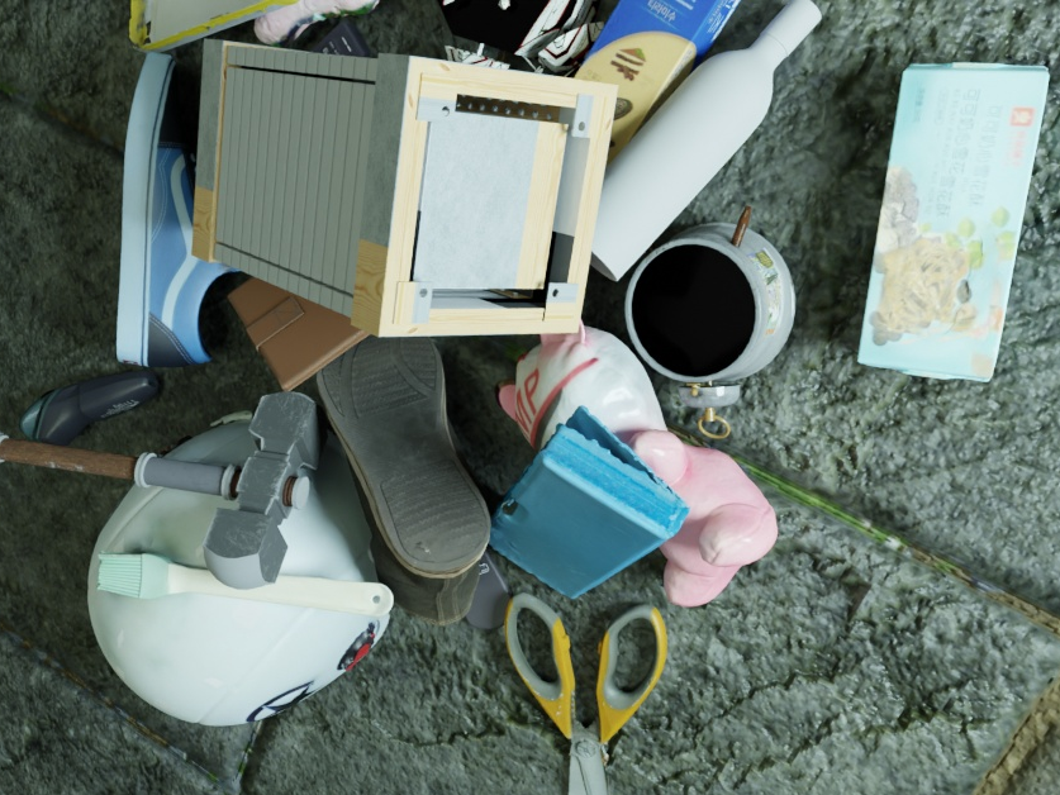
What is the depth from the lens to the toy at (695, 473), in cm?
76.8
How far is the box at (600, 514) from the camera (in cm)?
75.0
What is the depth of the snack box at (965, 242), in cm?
67.5
